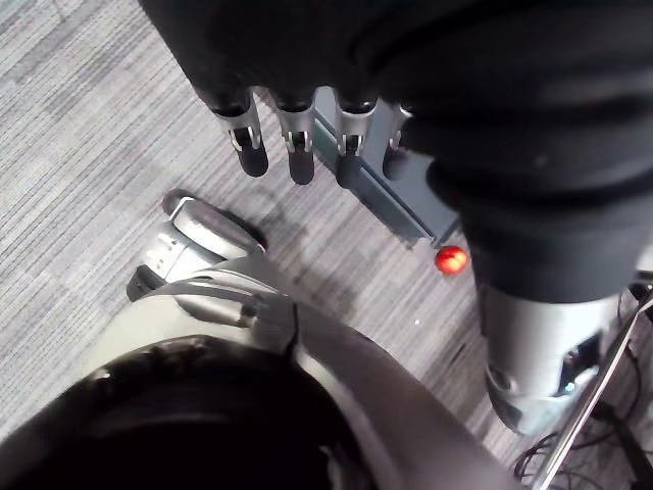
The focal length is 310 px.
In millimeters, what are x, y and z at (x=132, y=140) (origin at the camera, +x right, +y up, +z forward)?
(-336, 188, 511)

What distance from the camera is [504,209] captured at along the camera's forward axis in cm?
6.3

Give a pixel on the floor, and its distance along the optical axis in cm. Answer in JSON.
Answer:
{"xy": [92, 153], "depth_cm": 49.8}

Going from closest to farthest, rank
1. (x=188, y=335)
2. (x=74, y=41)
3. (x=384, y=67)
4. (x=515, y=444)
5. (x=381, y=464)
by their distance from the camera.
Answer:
(x=384, y=67), (x=381, y=464), (x=188, y=335), (x=74, y=41), (x=515, y=444)

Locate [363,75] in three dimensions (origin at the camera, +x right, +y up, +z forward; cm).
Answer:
(0.6, 4.1, 7.1)

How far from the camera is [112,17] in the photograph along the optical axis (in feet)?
1.62

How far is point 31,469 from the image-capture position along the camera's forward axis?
0.258ft

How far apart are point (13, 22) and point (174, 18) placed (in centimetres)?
67.8

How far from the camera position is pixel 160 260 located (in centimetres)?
51.2

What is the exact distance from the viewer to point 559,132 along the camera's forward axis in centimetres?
5.0

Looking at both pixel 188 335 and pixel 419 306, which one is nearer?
pixel 188 335

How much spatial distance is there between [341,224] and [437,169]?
1.749 ft

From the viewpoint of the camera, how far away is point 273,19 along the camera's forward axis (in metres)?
0.06

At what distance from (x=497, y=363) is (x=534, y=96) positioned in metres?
0.07

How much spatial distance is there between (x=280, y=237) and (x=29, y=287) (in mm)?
401

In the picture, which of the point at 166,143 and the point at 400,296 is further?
the point at 400,296

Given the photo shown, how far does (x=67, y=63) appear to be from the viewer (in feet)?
1.58

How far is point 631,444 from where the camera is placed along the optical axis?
74.6 cm
